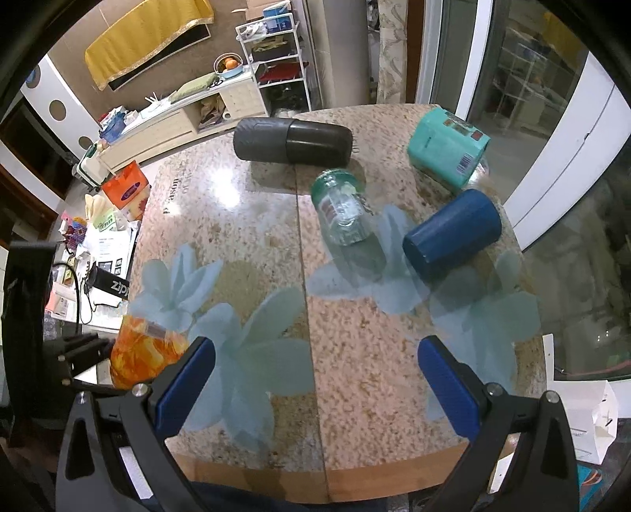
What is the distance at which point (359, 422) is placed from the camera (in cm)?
23.4

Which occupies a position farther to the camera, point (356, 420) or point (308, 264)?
point (308, 264)

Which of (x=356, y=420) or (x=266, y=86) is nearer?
(x=356, y=420)

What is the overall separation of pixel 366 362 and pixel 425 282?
0.12 metres

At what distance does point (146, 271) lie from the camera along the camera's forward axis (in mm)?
347

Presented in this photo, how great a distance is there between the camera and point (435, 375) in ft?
0.30

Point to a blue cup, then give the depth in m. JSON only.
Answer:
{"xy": [454, 232], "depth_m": 0.232}

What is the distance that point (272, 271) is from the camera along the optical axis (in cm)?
31.3

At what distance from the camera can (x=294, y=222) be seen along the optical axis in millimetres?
333

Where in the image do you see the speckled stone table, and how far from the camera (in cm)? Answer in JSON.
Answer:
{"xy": [355, 355], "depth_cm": 26.3}

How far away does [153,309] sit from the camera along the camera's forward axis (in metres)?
0.32

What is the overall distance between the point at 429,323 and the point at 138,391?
28.3 cm

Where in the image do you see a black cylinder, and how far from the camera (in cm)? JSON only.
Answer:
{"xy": [292, 140], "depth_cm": 30.9}

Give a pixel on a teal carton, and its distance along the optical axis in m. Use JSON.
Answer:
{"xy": [450, 152], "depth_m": 0.250}

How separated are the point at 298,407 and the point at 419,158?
35.6cm

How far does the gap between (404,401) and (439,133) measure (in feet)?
1.09

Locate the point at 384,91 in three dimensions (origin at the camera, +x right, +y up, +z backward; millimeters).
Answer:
(407, 1087, -1148)

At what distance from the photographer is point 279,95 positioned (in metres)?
1.40

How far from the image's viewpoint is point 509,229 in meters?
0.28

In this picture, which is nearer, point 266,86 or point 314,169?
point 314,169

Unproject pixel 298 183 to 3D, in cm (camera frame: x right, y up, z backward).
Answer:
(-2.9, 13.1, -35.7)
